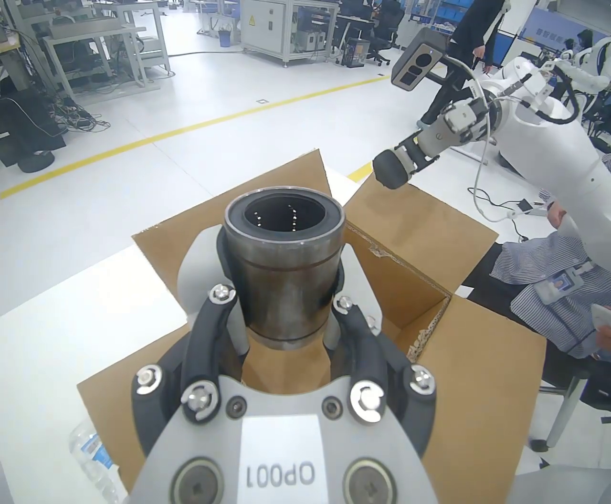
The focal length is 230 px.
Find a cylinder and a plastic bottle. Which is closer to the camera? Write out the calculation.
Cylinder: pixel (284, 267), depth: about 8.7 cm
Plastic bottle: pixel (91, 454), depth: about 26.3 cm
Comparison: 8.7 < 26.3
Answer: cylinder
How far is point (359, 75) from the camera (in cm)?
408.2
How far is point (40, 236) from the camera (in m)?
1.248
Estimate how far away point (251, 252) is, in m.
0.087
